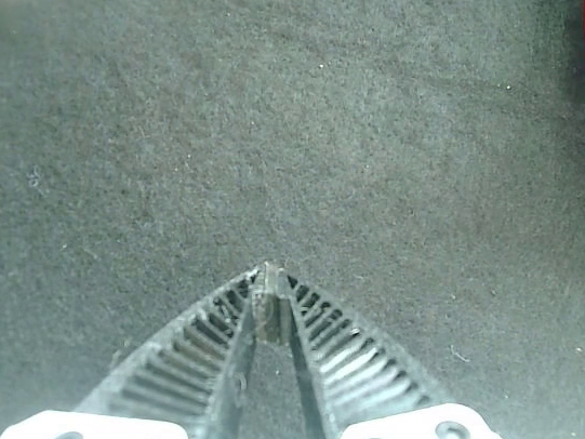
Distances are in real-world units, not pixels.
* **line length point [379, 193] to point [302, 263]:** 3.5 cm.
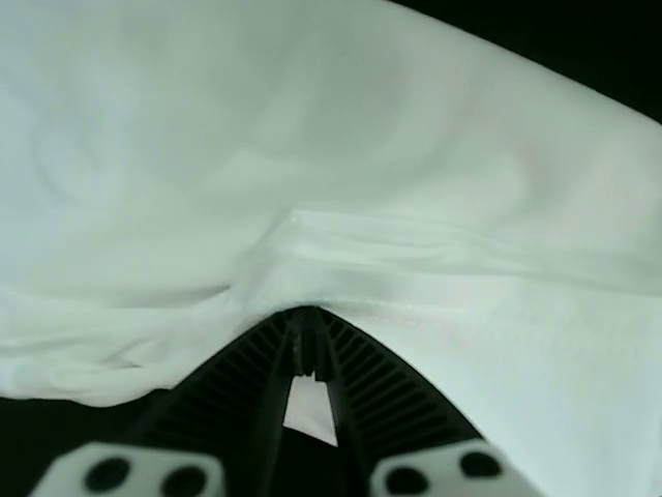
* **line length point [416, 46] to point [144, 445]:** 12.3 cm.
